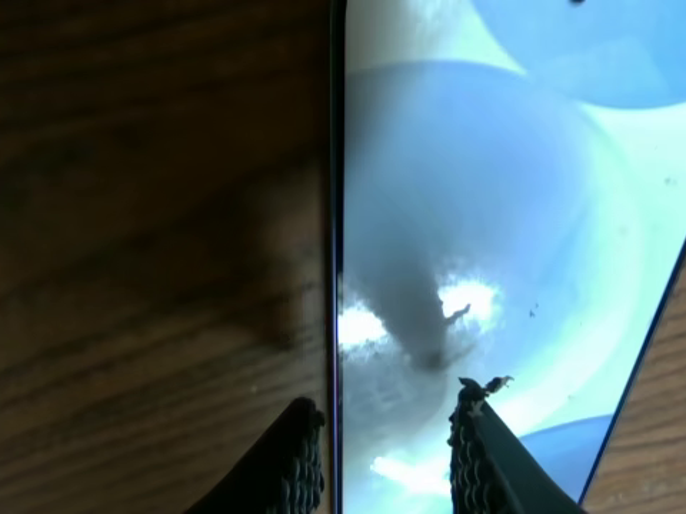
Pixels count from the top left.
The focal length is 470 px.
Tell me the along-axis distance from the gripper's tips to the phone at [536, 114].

About 18mm along the axis.

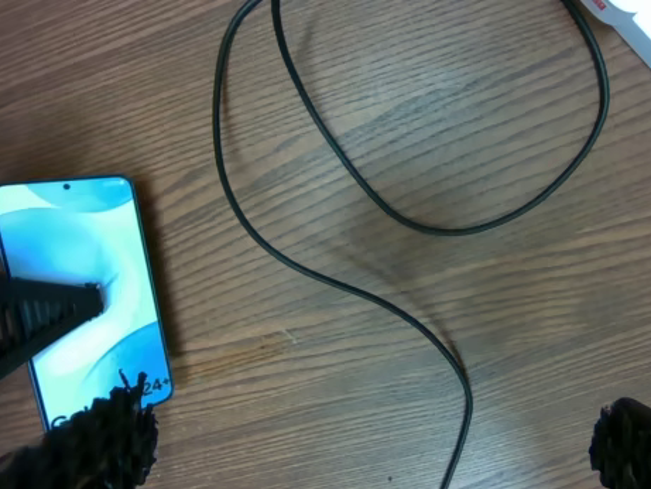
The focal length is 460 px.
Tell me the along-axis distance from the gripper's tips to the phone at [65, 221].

About 215mm along the axis.

